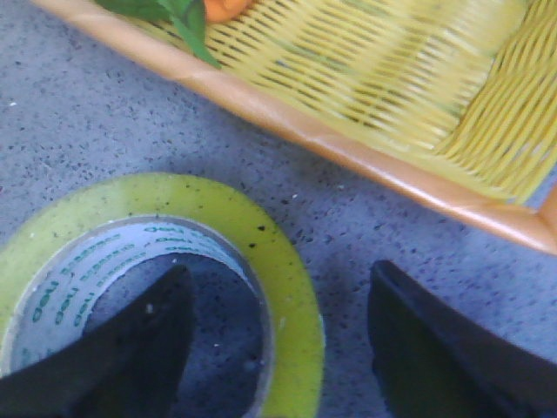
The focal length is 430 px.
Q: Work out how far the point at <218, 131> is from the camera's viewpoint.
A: 20.2 centimeters.
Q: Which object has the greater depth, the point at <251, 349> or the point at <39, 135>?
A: The point at <39, 135>.
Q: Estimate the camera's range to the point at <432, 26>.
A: 21.6 centimeters.
